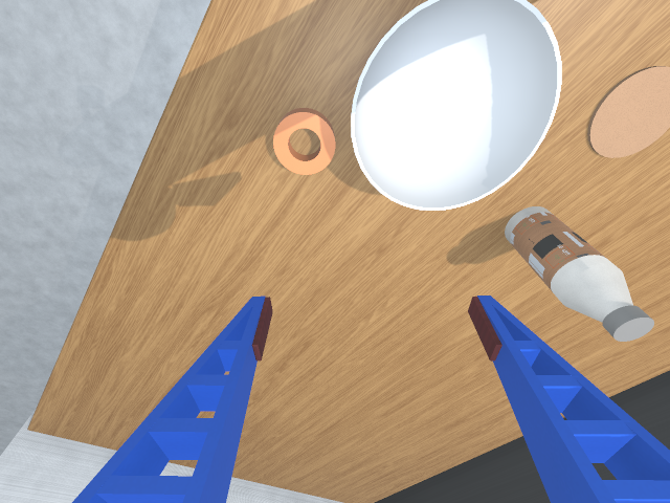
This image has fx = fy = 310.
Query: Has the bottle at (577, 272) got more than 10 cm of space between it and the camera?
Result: Yes.
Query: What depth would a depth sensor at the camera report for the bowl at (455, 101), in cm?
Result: 30.1 cm.
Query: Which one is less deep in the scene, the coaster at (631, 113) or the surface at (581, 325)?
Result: The coaster at (631, 113).
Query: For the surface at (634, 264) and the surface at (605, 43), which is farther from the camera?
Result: The surface at (634, 264).
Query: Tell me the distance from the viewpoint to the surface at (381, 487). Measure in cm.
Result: 89.2 cm.
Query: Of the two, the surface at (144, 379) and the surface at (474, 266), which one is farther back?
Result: The surface at (144, 379).
